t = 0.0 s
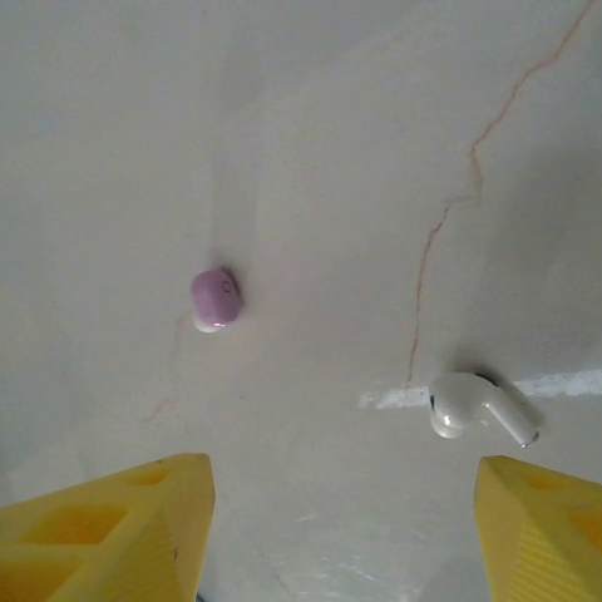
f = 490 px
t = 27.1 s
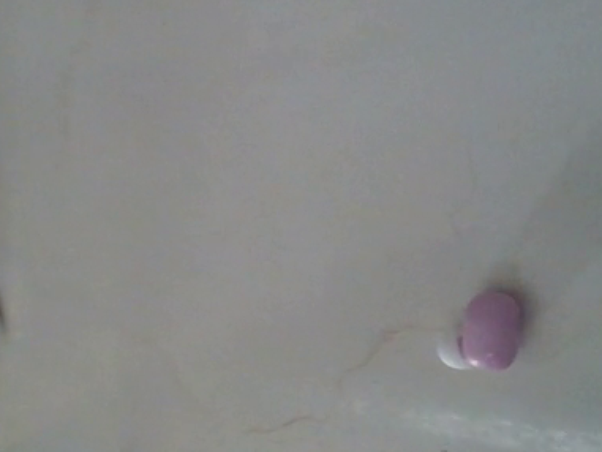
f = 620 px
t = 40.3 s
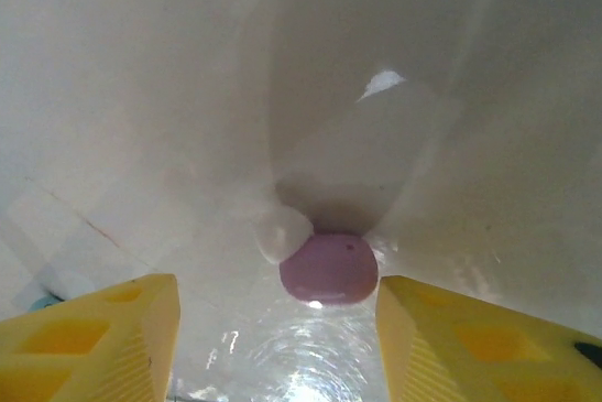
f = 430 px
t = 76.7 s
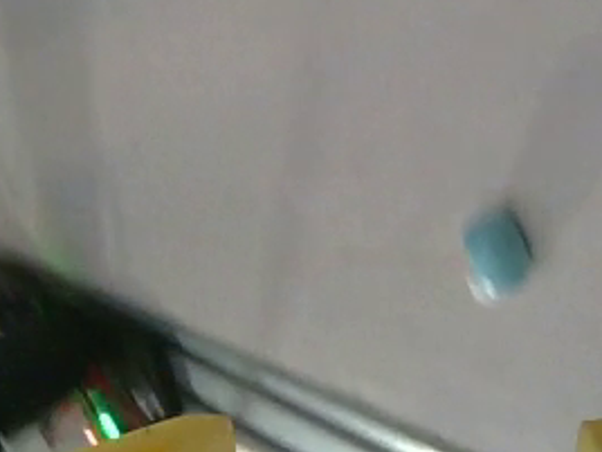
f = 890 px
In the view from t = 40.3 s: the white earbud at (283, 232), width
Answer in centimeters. 1.2 cm
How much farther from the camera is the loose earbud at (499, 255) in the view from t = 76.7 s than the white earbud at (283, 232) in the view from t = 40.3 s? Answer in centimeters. 14.3 cm
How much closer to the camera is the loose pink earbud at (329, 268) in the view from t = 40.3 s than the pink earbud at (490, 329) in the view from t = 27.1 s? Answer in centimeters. 7.5 cm
